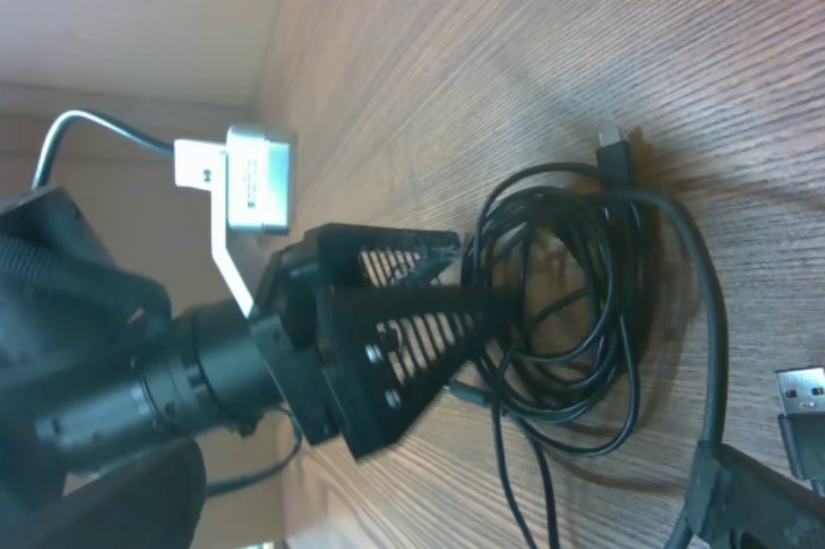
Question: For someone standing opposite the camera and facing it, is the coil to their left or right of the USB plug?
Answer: right

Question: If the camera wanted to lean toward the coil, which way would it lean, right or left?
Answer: right

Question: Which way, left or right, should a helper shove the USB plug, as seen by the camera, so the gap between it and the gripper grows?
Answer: right

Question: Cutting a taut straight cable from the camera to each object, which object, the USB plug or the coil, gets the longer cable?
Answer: the coil

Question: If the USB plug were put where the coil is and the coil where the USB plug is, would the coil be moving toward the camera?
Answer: yes

